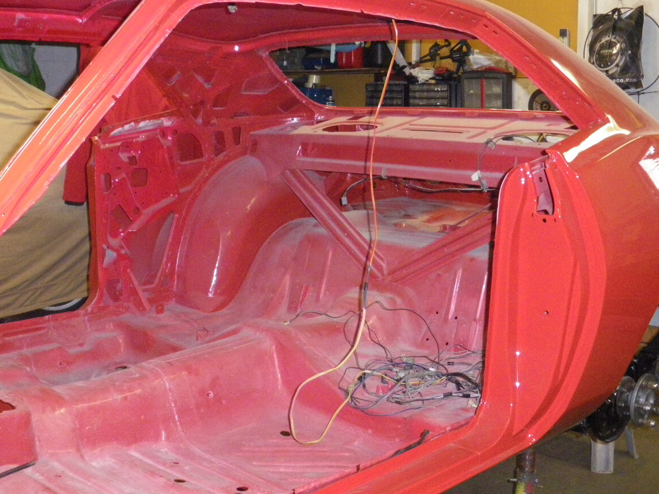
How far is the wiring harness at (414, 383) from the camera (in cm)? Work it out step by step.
Edge pixels: (346, 390), (481, 377)
True span ≈ 31.6 cm
Apparent span = sqrt((481 - 346)^2 + (390 - 377)^2) = 136 px
Focal length ≈ 910 px
Distance from the camera = focal length * true span / apparent span = 910 * 31.6 / 136 = 211.4 cm
